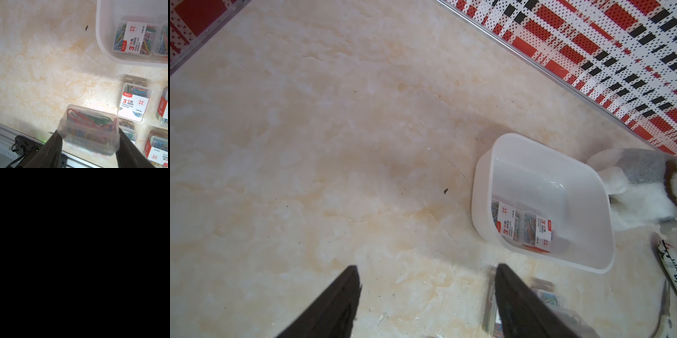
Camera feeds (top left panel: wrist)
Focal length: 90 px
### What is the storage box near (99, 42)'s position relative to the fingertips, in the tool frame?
0.018 m to the right; 0.074 m up; 0.095 m forward

